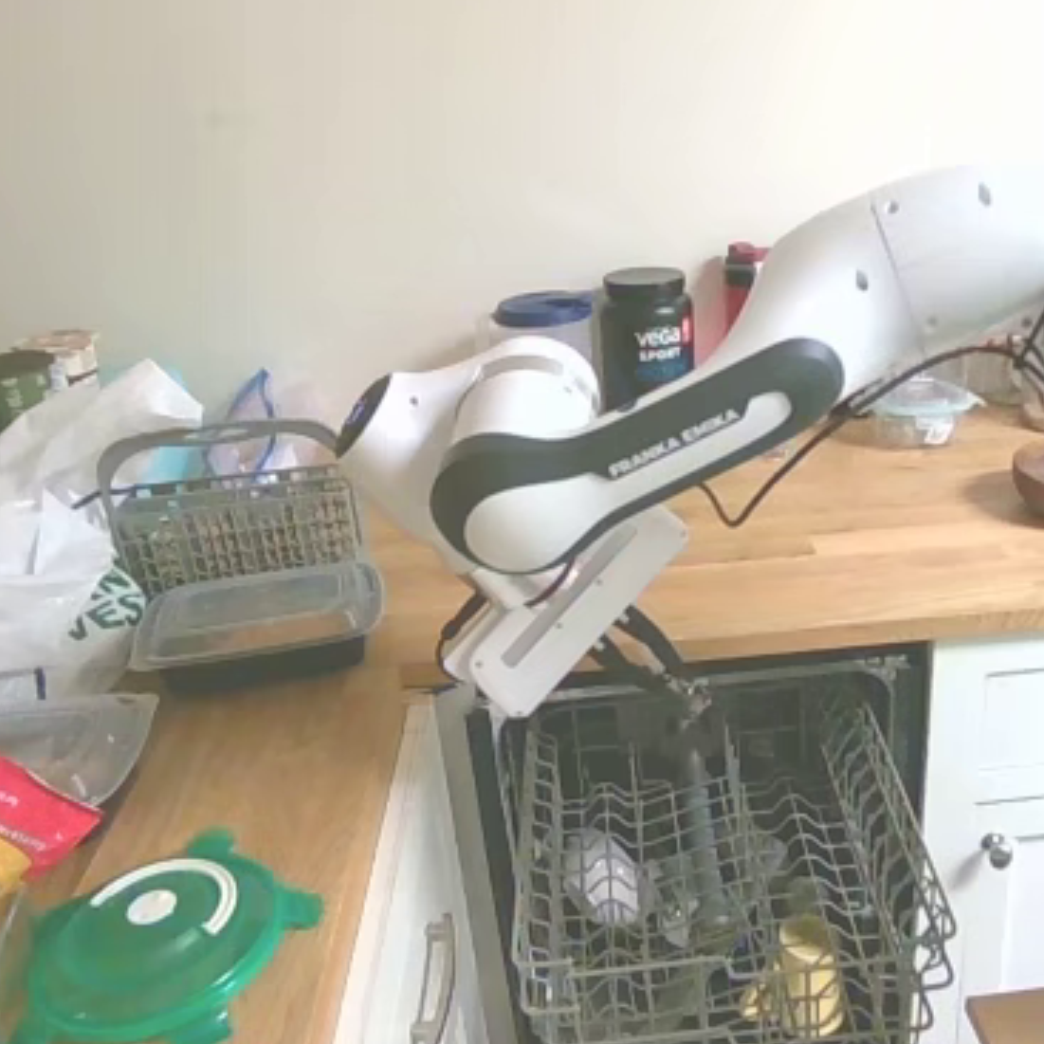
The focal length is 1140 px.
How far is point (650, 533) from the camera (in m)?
0.871
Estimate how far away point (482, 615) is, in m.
0.852
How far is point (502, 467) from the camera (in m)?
0.664
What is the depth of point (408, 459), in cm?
75.7
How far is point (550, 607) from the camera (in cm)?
85.9
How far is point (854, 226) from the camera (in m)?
0.659
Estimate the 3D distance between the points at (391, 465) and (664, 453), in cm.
20.4
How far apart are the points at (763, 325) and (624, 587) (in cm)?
29.2
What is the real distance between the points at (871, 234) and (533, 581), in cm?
34.2
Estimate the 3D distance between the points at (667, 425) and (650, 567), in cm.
24.8
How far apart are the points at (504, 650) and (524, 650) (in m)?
0.015
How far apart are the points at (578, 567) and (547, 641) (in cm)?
6.2
